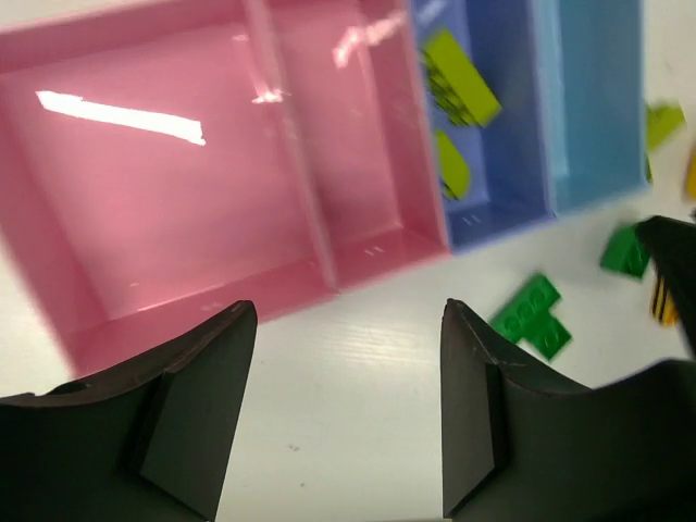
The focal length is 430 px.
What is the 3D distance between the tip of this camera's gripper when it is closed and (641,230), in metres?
0.16

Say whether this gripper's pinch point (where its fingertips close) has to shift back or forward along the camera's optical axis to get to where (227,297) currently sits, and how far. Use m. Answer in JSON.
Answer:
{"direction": "forward", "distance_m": 0.131}

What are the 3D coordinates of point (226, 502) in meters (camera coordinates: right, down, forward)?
(-0.102, 0.200, 0.356)

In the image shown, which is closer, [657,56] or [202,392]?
[202,392]

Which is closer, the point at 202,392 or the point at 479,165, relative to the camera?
the point at 202,392

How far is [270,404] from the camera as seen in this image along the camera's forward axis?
339 millimetres

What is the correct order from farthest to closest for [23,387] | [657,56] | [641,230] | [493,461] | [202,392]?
[657,56] > [23,387] > [641,230] > [202,392] > [493,461]

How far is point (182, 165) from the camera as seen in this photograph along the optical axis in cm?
27.2

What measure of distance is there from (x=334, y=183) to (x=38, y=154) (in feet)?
0.59

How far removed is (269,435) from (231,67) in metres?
0.28

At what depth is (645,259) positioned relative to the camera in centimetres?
36.9

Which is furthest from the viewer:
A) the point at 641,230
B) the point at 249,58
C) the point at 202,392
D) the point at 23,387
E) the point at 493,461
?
the point at 23,387

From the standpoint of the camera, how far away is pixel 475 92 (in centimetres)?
27.5

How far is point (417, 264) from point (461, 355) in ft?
0.49

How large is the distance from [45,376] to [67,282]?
9.0cm

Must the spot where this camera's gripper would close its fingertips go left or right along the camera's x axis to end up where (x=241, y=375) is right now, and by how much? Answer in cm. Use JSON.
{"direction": "left", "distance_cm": 2.7}

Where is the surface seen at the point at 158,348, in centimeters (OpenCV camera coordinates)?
(-4.6, 2.0, 10.3)

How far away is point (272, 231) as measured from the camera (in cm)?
30.0

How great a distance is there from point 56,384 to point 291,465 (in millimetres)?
191

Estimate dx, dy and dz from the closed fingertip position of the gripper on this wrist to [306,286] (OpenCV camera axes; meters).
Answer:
(-0.020, -0.003, 0.114)

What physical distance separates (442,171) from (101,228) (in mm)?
223

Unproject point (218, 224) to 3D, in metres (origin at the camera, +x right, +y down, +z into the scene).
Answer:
(-0.088, -0.027, 0.288)

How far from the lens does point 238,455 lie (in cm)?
34.6

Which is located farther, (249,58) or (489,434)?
(249,58)

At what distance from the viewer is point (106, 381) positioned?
3.25 inches

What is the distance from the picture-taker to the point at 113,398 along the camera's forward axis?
7.0cm

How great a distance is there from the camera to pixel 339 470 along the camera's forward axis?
376 mm
